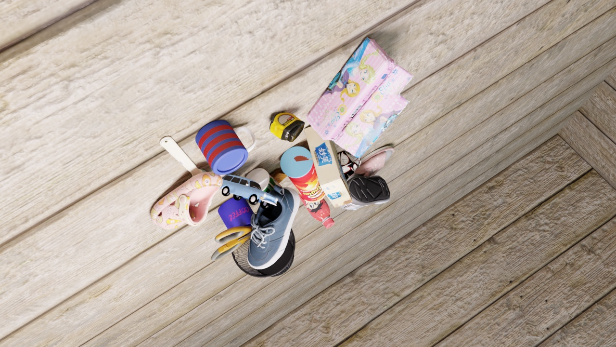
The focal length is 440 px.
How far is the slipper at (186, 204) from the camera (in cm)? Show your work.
Opposite edges: (156, 224), (222, 177)
Real size across the view ~ 17.1 cm
Size in pixels = sqrt((222 - 156)**2 + (224 - 177)**2) = 81 px
Depth = focal length * real size / size in pixels = 440 * 17.1 / 81 = 92.9 cm
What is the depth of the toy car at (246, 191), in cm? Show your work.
Opposite edges: (222, 182), (278, 200)
Real size across the view ~ 13.3 cm
Size in pixels = sqrt((278 - 222)**2 + (200 - 182)**2) = 59 px
Depth = focal length * real size / size in pixels = 440 * 13.3 / 59 = 99.2 cm
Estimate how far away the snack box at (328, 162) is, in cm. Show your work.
Opposite edges: (311, 126), (336, 207)
Real size across the view ~ 21.3 cm
Size in pixels = sqrt((336 - 311)**2 + (207 - 126)**2) = 85 px
Depth = focal length * real size / size in pixels = 440 * 21.3 / 85 = 110.3 cm
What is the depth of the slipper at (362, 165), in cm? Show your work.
Opposite edges: (337, 157), (394, 150)
Real size across the view ~ 18.7 cm
Size in pixels = sqrt((394 - 337)**2 + (157 - 150)**2) = 57 px
Depth = focal length * real size / size in pixels = 440 * 18.7 / 57 = 144.4 cm
